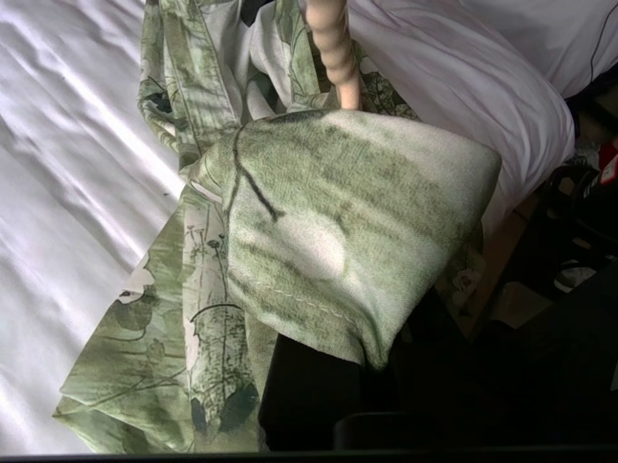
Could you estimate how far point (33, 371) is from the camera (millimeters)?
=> Close to 274 mm.
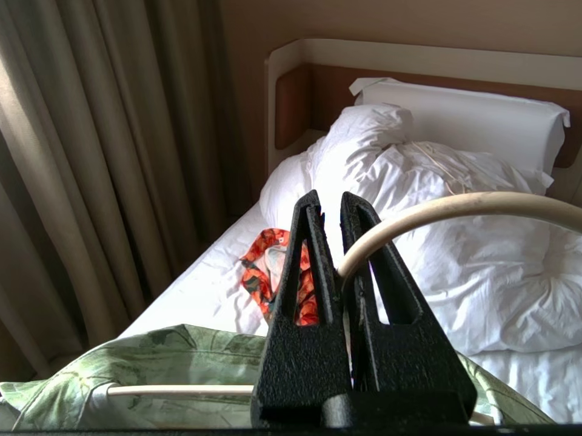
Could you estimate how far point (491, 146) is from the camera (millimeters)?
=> Close to 1303 mm.
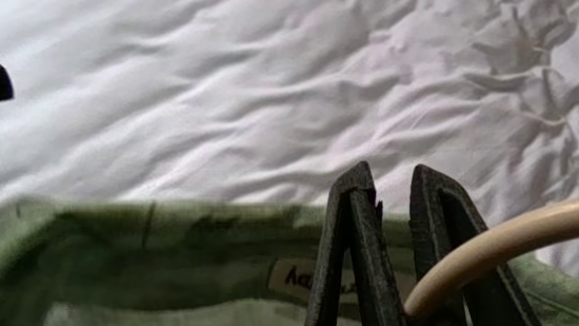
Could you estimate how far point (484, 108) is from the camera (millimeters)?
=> Close to 651 mm.
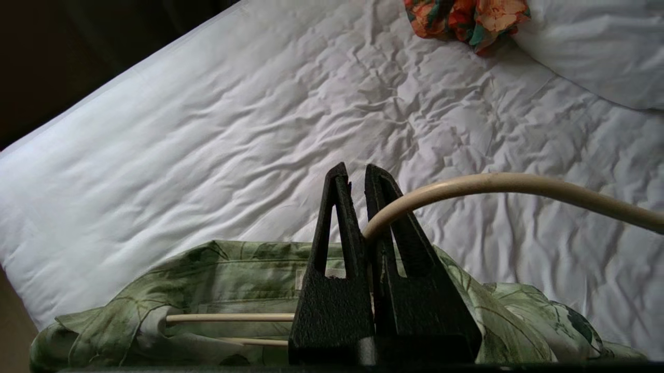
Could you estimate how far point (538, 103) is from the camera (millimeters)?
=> Close to 704 mm.
